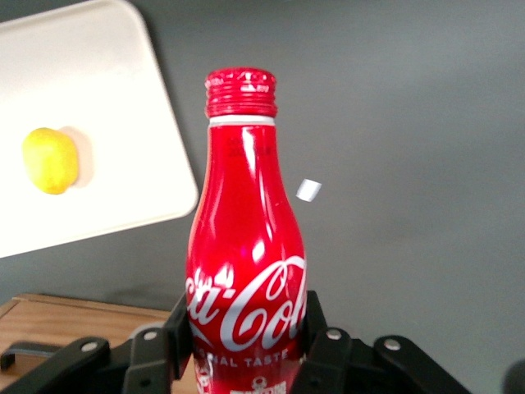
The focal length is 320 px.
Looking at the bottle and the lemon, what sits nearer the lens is the bottle.
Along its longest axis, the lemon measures 0.079m.
